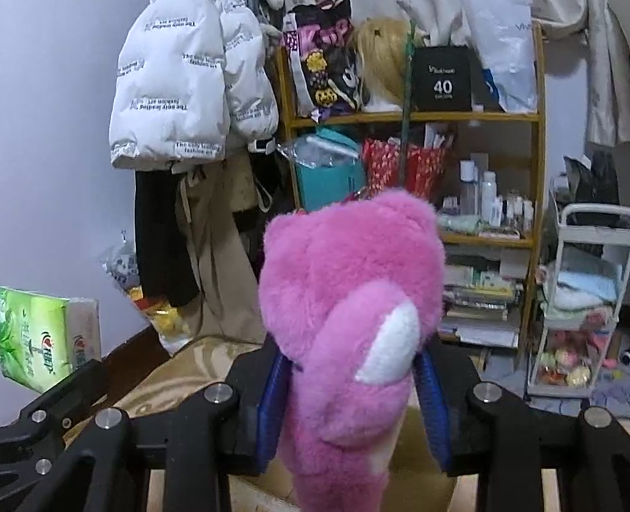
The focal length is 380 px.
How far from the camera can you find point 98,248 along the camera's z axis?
112.6cm

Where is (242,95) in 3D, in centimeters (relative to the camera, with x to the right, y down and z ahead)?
(-19.0, -39.8, 87.4)

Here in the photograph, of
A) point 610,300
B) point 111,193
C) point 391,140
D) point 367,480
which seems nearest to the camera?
point 367,480

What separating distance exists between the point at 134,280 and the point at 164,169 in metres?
0.425

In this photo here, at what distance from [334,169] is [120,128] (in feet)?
1.762

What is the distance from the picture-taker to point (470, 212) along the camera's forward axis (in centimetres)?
98.2

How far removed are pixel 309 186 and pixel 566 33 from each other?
33.37 inches

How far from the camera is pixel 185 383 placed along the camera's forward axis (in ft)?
1.923

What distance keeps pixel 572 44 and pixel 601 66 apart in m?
0.144

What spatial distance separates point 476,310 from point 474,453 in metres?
1.078

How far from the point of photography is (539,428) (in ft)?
0.205

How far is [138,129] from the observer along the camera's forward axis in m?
0.718

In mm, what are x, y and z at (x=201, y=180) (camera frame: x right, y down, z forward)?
(-330, -212, 1042)

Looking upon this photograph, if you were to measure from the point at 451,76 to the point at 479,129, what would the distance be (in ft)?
1.021

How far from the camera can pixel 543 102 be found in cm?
68.5

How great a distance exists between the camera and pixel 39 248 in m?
0.952

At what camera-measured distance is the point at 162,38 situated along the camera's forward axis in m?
0.717

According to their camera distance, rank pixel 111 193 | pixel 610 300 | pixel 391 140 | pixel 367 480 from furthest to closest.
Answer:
pixel 111 193
pixel 391 140
pixel 610 300
pixel 367 480

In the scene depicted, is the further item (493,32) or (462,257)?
(462,257)

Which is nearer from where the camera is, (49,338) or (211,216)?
(49,338)

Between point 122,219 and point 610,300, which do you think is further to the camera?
point 122,219

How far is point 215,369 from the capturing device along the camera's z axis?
61.8cm

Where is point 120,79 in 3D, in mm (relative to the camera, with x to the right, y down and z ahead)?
(-476, -403, 737)
